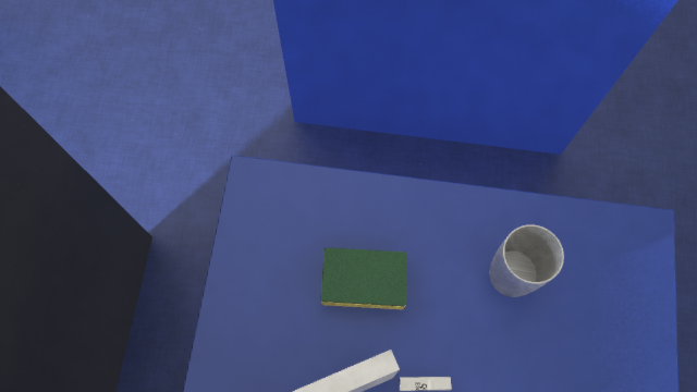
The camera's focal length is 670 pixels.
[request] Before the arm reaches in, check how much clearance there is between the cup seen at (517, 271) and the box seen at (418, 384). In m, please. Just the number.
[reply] 0.132
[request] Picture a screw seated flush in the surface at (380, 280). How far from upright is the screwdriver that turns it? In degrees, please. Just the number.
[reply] 0
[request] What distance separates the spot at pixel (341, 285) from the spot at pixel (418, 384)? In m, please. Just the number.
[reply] 0.161
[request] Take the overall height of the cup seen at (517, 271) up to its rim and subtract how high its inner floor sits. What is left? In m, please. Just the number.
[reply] 0.105
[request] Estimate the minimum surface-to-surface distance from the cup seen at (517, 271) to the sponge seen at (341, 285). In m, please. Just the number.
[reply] 0.112
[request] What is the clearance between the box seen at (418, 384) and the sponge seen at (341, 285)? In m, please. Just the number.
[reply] 0.089
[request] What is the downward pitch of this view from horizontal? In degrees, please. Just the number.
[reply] 71
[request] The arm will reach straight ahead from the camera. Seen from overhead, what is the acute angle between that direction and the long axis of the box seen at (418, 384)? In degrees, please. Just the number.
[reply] 89
